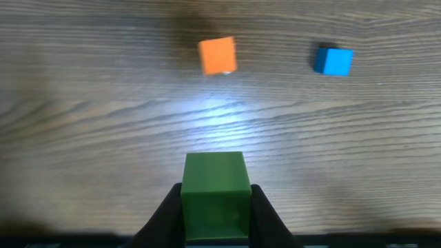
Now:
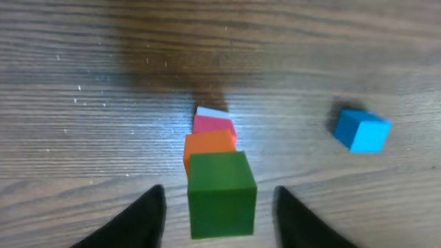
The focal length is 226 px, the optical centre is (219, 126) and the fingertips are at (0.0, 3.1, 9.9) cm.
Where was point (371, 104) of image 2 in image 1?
[341, 43]
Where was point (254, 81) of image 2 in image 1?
[251, 24]
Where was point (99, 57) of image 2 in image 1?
[146, 6]
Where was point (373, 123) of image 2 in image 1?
[338, 50]
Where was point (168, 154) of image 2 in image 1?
[189, 82]
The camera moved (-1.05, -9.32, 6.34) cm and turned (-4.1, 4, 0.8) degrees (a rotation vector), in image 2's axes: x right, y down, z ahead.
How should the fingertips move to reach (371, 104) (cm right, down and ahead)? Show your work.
Same point in image 1: (341, 43)
Lens distortion: small
Corrected for the turn = (341, 43) rotated by (4.1, -4, -0.8) degrees = (323, 26)
Shift in y = 26 − 104 = -78 px
Pixels from centre = 26 − 126 = -100 px
Depth = (focal length × move down − pixels from centre × move ahead) / shift = (226 × (-9.32) − (-100) × 6.34) / (-78) = (-2106.32 − (-634)) / (-78) = -1472.32 / (-78) = 18.9 cm
Right of the camera = (x − centre x) × depth / focal length = (371 − 219) × 18.9 / 226 = 12.7 cm
Down from the camera = (y − centre y) × depth / focal length = (104 − 126) × 18.9 / 226 = -1.8 cm
From the fingertips = (right, down, depth) − fingertips = (12.7, -1.8, 18.9) − (0.0, 3.1, 9.9) = (12.7, -4.9, 9.0) cm
Between the fingers? no
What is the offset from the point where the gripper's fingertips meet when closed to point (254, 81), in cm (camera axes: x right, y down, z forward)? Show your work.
Same point in image 1: (251, 24)
Lens distortion: small
Corrected for the turn = (251, 24) rotated by (4.1, -4, -0.8) degrees = (234, 4)
Shift in y = 4 − 81 = -77 px
Pixels from centre = 4 − 126 = -122 px
Depth = (focal length × move down − pixels from centre × move ahead) / shift = (226 × (-9.32) − (-122) × 6.34) / (-77) = (-2106.32 − (-773.48)) / (-77) = -1332.84 / (-77) = 17.3 cm
Right of the camera = (x − centre x) × depth / focal length = (254 − 219) × 17.3 / 226 = 2.7 cm
Down from the camera = (y − centre y) × depth / focal length = (81 − 126) × 17.3 / 226 = -3.4 cm
From the fingertips = (right, down, depth) − fingertips = (2.7, -3.4, 17.3) − (0.0, 3.1, 9.9) = (2.7, -6.5, 7.4) cm
Between the fingers? no
